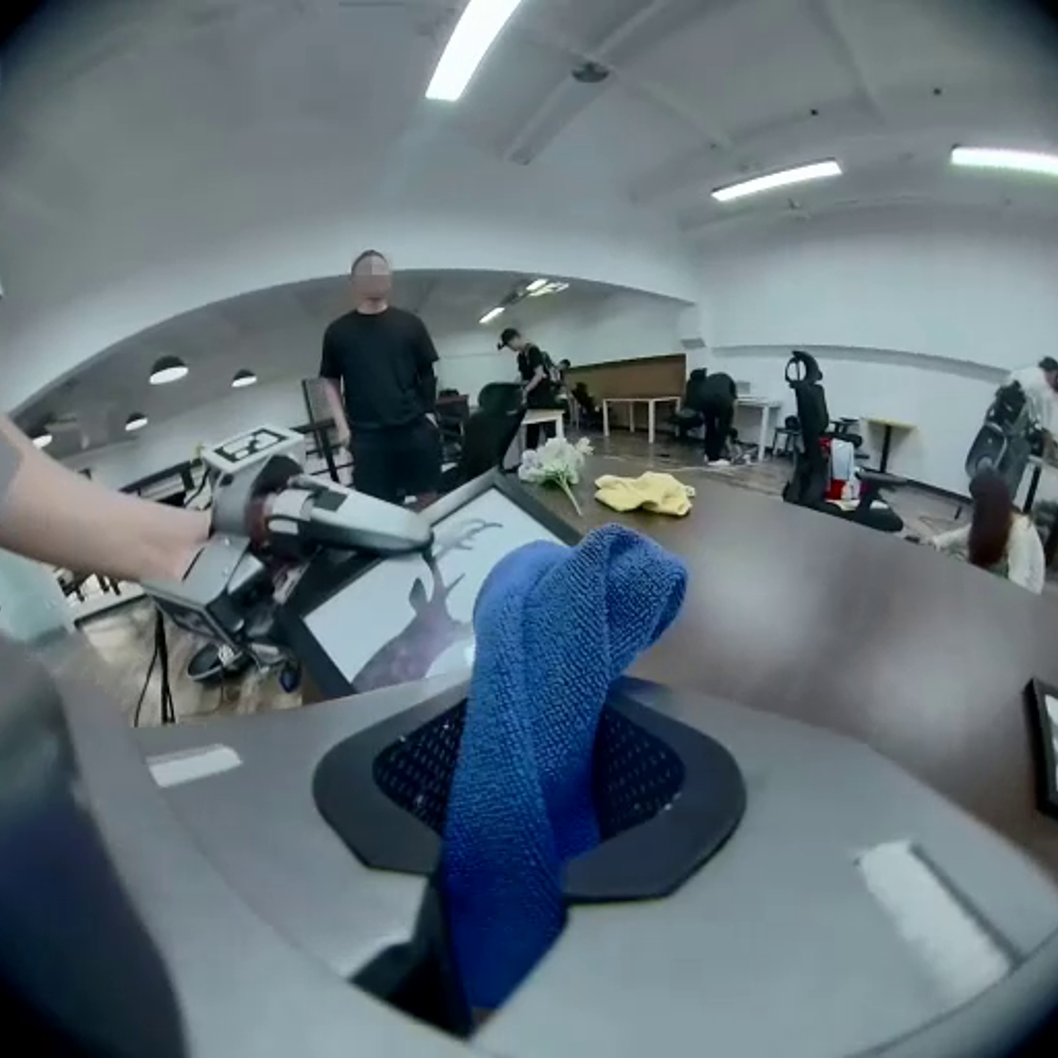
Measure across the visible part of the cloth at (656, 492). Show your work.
Actual size ≈ 18.0 cm
Edge pixels: (597, 488), (690, 495)
Apparent size = √((690 − 597)² + (495 − 488)²) = 93 px
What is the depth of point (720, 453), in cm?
338.6
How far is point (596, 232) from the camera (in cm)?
264.6
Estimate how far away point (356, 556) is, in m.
0.189
